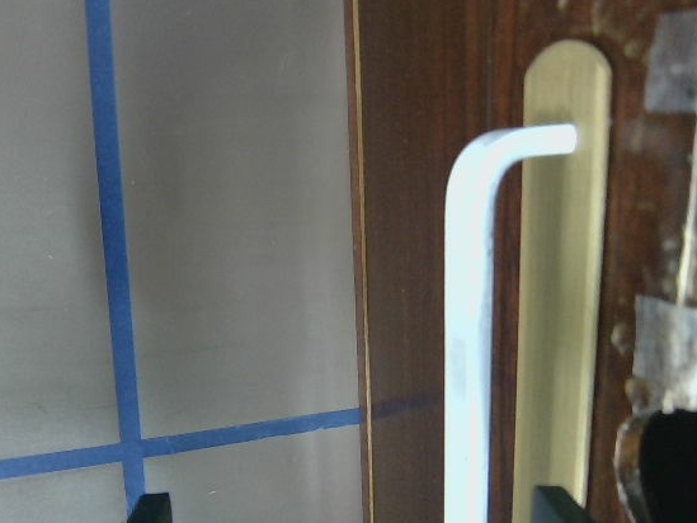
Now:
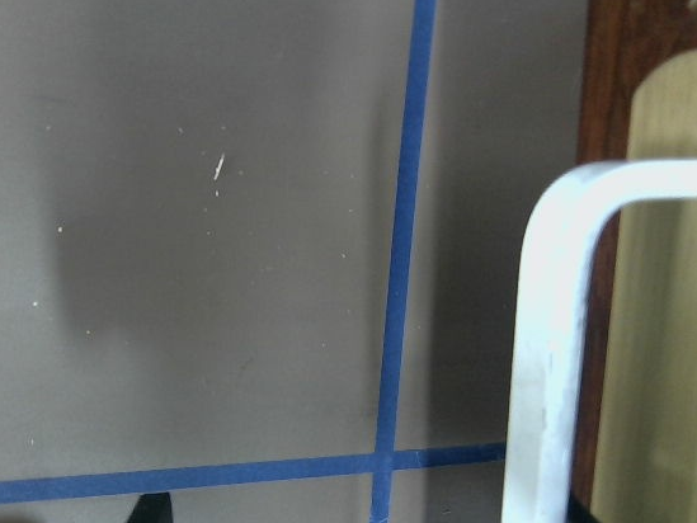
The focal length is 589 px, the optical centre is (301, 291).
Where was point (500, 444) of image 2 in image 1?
[257, 424]
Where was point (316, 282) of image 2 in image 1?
[25, 284]
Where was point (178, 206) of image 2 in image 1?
out of view
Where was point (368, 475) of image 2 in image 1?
[117, 464]
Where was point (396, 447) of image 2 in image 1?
[143, 435]
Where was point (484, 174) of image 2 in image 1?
[193, 166]
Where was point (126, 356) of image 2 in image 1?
out of view
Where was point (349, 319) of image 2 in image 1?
[68, 317]
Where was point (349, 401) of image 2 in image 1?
[83, 396]
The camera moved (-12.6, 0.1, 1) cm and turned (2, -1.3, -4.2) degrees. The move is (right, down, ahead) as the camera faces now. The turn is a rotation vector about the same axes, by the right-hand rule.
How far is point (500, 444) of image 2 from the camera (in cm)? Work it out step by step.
Match in image 1: (257, 424)
Lens distortion: small
Without the rotation = (257, 424) rotated by (-2, 1.3, 4.2) degrees = (260, 442)
Parallax in x = 260 - 500 = -240 px
Pixels from centre = 260 - 301 = -41 px
Depth = (focal length · move right - pixels from centre · move ahead) / parallax = (589 · (-12.6) - (-41) · 1) / (-240) = (-7421.4 - (-41)) / (-240) = -7380.4 / (-240) = 30.8 cm
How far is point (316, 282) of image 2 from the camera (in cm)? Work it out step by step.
Match in image 1: (25, 284)
Lens distortion: small
Without the rotation = (25, 284) rotated by (-2, 1.3, 4.2) degrees = (42, 285)
Parallax in x = 42 - 316 = -274 px
Pixels from centre = 42 - 301 = -259 px
Depth = (focal length · move right - pixels from centre · move ahead) / parallax = (589 · (-12.6) - (-259) · 1) / (-274) = (-7421.4 - (-259)) / (-274) = -7162.4 / (-274) = 26.1 cm
